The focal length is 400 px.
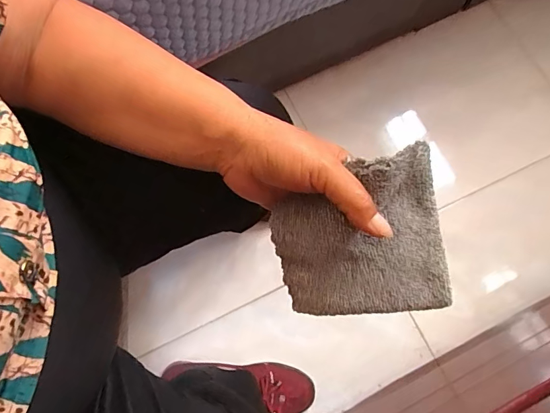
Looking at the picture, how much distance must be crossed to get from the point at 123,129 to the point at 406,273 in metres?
0.227

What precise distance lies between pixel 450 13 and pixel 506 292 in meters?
0.569

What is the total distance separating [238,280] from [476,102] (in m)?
0.564

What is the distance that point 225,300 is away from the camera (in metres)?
0.680

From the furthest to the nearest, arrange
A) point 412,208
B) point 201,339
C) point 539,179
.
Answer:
point 539,179 → point 201,339 → point 412,208

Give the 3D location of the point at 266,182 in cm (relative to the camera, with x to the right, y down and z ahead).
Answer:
(-0.6, -1.7, 27.9)

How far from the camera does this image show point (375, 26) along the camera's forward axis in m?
0.751

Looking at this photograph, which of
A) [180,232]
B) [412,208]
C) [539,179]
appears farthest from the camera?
[539,179]

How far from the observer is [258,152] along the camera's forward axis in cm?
26.5

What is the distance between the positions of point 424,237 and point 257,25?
1.100 ft

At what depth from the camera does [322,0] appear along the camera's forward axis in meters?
0.522

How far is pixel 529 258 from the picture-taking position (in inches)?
29.11

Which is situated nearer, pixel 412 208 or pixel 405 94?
pixel 412 208

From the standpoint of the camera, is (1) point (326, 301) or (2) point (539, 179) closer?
(1) point (326, 301)

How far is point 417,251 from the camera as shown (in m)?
0.289

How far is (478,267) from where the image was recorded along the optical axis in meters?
0.733

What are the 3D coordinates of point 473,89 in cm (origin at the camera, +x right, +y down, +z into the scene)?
(37.8, -22.3, 79.7)

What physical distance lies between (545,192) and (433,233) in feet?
2.037

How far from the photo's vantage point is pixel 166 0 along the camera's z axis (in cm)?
38.0

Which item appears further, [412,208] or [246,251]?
[246,251]

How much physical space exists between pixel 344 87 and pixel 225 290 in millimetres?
456

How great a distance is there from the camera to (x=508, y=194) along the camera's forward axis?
0.773 meters

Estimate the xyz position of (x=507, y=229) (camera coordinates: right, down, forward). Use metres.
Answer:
(0.418, 0.042, 0.755)
